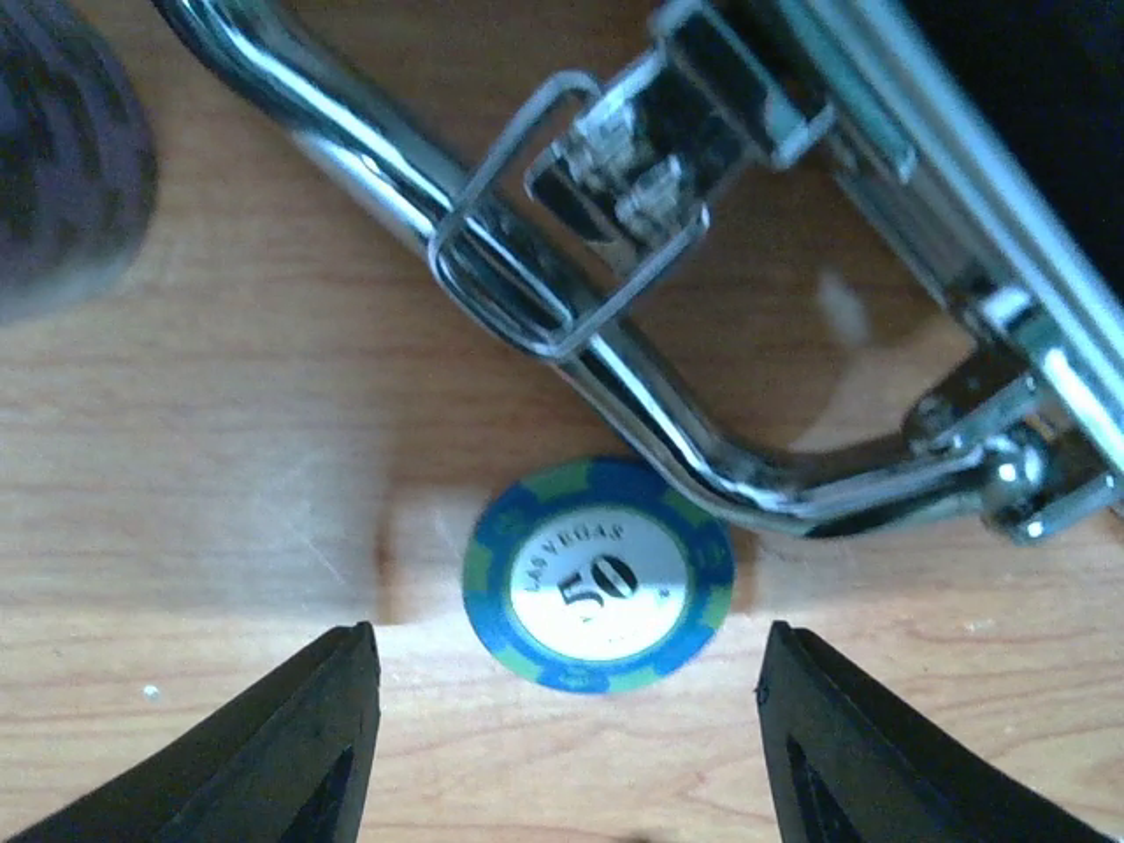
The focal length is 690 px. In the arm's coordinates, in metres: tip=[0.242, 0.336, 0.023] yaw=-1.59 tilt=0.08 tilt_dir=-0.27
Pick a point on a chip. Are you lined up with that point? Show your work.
Chip: at (599, 575)
Where the gripper would land: (569, 628)
Error right in the picture ≈ 0.004 m
Error up in the picture ≈ 0.009 m
Picture right, in the arm's axes = (cos(yaw), sin(yaw)) = (cos(-1.59), sin(-1.59)) = (-0.019, -1.000)
Picture up, in the arm's axes = (-sin(yaw), cos(yaw)) = (1.000, -0.019)
Move = error right · picture right + error up · picture up = 0.004 · (-0.019, -1.000) + 0.009 · (1.000, -0.019) = (0.009, -0.004) m
Target = tip + move = (0.242, 0.336) + (0.009, -0.004) = (0.251, 0.332) m
Length of the move = √(0.009² + (-0.004)²) = 0.010 m
Lined up (within 0.02 m)? 0.010 < 0.02, so yes
